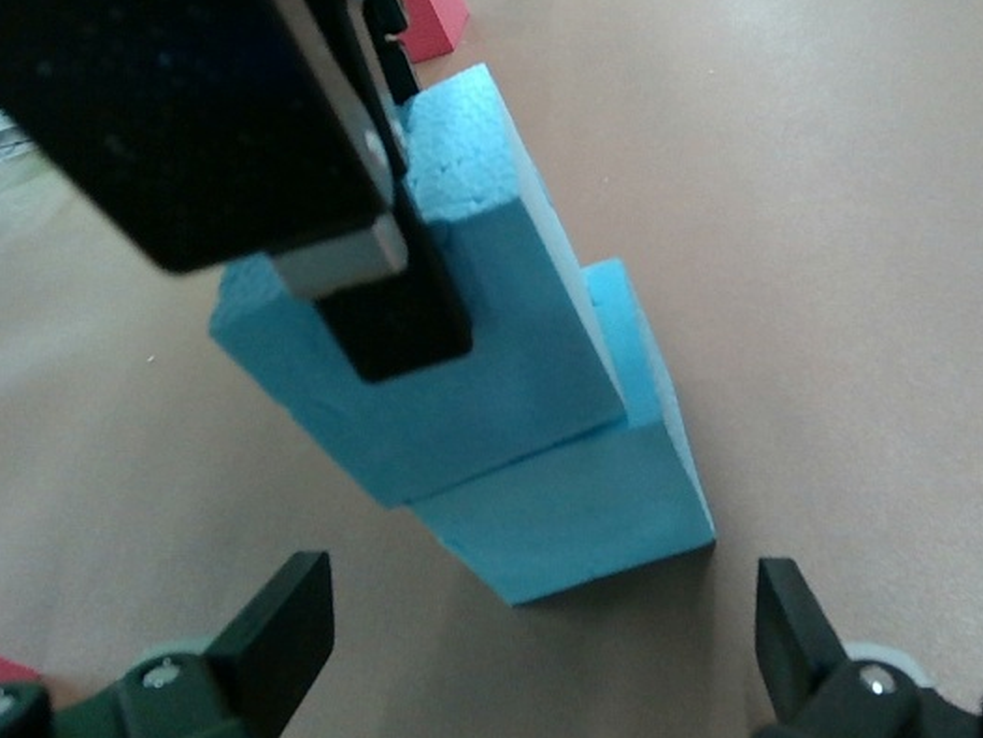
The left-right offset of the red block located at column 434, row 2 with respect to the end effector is 9.1 cm to the left.
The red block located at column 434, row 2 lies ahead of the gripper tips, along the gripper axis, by 32.6 cm.
